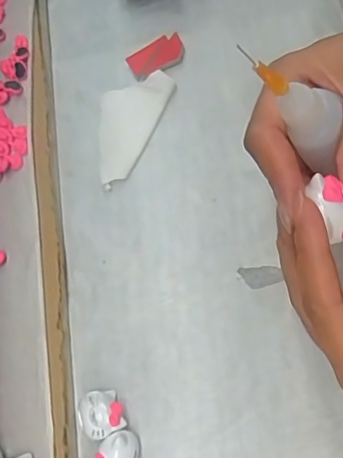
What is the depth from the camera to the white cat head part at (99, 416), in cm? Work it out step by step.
Opposite edges: (99, 390), (99, 441)
Real size across the view ≈ 2.8 cm
Apparent size = 441 - 390 = 51 px
Focal length ≈ 510 px
Distance from the camera = focal length · real size / apparent size = 510 · 2.8 / 51 = 28.0 cm
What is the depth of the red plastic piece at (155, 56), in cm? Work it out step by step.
Opposite edges: (130, 71), (182, 43)
Real size across the view ≈ 4.1 cm
Apparent size = √((182 - 130)² + (71 - 43)²) = 59 px
Distance from the camera = focal length · real size / apparent size = 510 · 4.1 / 59 = 35.4 cm
